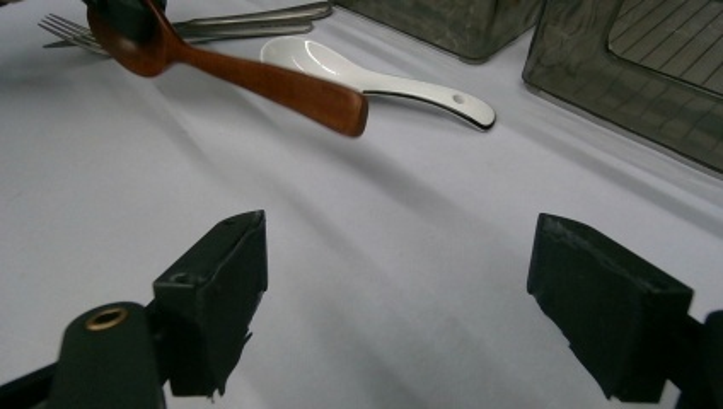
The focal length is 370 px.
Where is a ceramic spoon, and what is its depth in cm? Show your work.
Pixel: (384, 79)
Opposite edges: (266, 44), (495, 118)
Span in the image = √((495 − 266)² + (118 − 44)²) = 241 px
Physical span ≈ 13.5 cm
Depth = focal length × physical span ÷ span in the image = 370 × 13.5 ÷ 241 = 20.7 cm
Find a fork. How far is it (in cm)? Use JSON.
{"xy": [77, 28], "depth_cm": 31.0}
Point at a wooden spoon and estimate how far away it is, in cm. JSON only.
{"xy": [256, 77], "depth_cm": 15.3}
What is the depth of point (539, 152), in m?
0.173
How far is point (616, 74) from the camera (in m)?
0.160
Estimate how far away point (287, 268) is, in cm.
14.8
